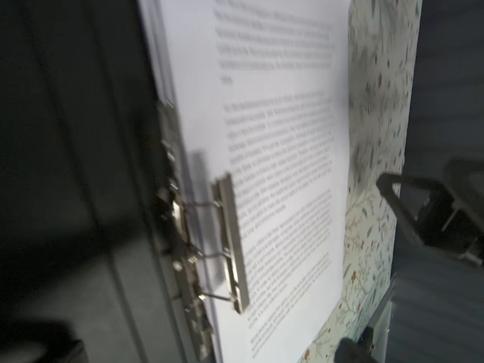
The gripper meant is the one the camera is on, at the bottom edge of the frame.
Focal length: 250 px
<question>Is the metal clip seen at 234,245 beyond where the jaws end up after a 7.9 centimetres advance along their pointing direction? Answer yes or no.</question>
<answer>no</answer>
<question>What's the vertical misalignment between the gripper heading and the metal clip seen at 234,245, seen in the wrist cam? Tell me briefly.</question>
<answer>About 1.0 centimetres up.</answer>
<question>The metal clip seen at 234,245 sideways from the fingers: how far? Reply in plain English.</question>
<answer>For the metal clip seen at 234,245: 1.4 centimetres to the right.</answer>
